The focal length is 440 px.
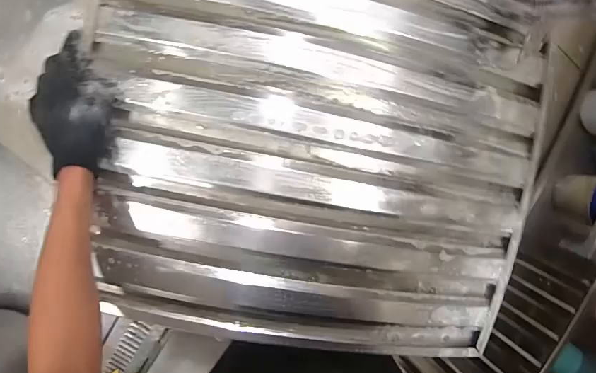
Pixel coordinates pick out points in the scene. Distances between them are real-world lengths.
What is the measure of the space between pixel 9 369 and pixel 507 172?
2.336ft

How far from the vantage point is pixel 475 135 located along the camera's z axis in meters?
0.558

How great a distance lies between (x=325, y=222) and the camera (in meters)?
0.551

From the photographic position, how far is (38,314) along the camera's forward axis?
0.342 m

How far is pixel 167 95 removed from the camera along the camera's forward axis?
0.492 m

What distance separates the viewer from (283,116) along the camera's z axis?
51.5 centimetres

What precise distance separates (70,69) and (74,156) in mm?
107

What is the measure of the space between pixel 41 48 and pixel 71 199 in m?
0.234

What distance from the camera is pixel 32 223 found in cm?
58.1

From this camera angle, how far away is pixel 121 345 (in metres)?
0.621

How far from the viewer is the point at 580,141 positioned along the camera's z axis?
1.268 meters

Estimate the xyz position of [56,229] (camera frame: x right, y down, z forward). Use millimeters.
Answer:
(-243, 47, 389)

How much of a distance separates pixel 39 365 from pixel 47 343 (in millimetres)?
22

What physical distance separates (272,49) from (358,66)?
0.108 m

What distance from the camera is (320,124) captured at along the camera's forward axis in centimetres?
51.7

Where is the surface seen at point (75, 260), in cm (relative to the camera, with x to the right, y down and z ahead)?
(-21.5, 7.6, 38.1)

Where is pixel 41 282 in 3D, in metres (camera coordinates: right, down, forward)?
(-0.245, 0.097, 0.360)
